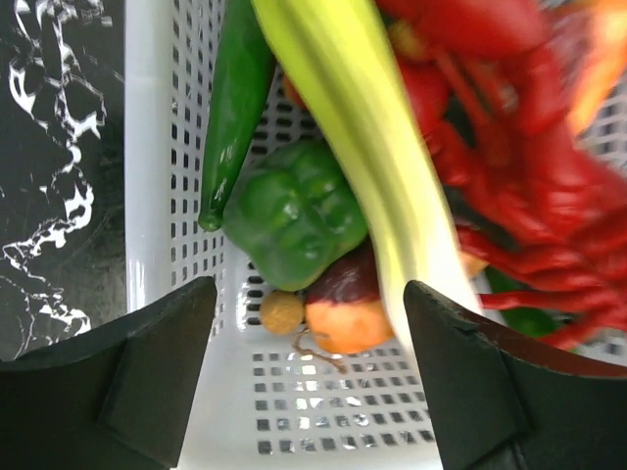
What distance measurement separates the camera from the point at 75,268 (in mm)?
238

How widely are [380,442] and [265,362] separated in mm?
82

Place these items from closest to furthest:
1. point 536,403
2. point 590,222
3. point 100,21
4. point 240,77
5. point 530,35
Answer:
point 536,403, point 530,35, point 590,222, point 240,77, point 100,21

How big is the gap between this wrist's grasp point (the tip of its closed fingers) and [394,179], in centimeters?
5.3

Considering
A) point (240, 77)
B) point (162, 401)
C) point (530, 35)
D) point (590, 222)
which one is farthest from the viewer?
point (240, 77)

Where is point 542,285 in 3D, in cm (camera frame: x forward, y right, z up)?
(17.2, 10.3, -2.1)

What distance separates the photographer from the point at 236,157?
0.571 feet

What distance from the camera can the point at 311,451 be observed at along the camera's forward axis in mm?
176

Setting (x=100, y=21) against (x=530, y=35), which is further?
(x=100, y=21)

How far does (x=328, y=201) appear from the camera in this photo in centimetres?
17.1

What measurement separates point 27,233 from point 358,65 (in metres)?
0.22

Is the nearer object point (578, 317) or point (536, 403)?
point (536, 403)

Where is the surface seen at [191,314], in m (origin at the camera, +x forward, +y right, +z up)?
(0.118, -0.038, -0.024)

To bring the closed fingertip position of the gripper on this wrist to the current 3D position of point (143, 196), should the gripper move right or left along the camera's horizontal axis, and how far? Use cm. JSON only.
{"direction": "left", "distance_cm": 6.1}

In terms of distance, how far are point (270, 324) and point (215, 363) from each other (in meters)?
0.04

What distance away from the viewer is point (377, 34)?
0.12 metres

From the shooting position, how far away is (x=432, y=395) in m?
0.10

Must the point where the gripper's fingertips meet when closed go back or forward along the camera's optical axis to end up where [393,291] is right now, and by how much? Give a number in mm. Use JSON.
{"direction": "forward", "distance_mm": 31}

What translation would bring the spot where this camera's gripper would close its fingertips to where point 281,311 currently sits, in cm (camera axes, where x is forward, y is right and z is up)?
(8.9, -1.9, -2.6)

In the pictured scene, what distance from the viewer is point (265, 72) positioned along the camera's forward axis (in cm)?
17.5

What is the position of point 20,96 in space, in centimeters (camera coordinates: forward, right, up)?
(22.3, -17.4, 8.4)

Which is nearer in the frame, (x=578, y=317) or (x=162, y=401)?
(x=162, y=401)

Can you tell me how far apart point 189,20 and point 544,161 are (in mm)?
154

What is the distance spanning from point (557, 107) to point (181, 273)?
163 mm

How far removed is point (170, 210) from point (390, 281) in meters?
0.10

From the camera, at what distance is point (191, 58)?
165mm

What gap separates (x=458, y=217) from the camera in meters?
0.19
